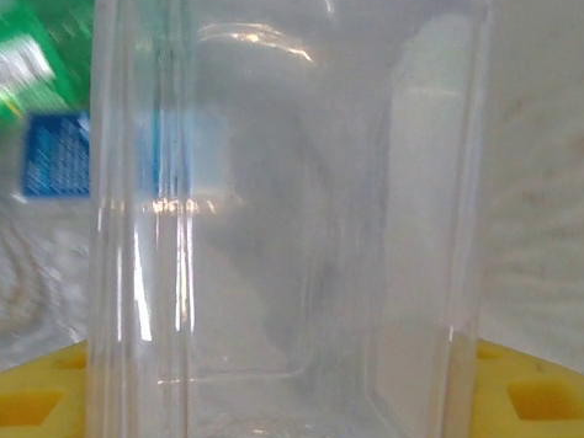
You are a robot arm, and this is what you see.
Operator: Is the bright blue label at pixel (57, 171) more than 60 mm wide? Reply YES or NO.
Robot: NO.
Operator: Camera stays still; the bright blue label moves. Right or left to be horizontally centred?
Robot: right
